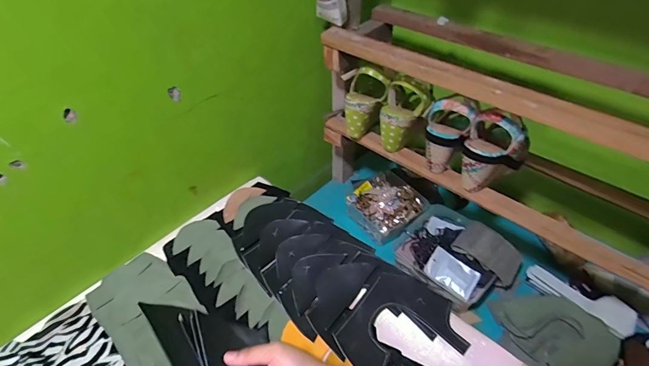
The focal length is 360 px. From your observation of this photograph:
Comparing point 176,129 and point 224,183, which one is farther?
point 224,183

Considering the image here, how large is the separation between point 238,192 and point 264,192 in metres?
0.06

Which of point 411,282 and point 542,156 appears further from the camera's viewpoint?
point 542,156

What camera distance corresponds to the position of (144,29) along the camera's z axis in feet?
1.72

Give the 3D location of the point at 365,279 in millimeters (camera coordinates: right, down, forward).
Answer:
(71, 167, 633)

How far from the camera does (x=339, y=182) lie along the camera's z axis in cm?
104.4

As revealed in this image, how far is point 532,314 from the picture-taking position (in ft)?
2.37

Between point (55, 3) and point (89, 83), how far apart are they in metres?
0.10

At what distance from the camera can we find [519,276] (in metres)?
0.80

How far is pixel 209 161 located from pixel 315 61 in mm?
330

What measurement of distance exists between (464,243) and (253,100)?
1.741 feet

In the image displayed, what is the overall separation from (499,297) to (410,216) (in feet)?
0.81

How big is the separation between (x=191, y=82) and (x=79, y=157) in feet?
0.67

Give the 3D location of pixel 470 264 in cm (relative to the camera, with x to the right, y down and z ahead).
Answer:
(29.8, 16.6, 74.6)

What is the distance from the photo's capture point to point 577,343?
666mm

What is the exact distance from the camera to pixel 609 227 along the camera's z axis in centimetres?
85.0

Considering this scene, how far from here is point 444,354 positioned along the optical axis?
0.56m

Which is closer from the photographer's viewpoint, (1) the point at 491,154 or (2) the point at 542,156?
(1) the point at 491,154

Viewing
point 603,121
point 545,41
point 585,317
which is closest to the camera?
point 603,121

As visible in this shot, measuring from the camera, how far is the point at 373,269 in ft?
2.08

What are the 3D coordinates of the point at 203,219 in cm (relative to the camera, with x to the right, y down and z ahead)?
(-24.8, 7.5, 74.6)

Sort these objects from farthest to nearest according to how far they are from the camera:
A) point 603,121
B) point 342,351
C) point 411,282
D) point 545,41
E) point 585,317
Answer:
point 545,41, point 585,317, point 411,282, point 342,351, point 603,121

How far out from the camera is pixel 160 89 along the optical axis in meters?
0.58
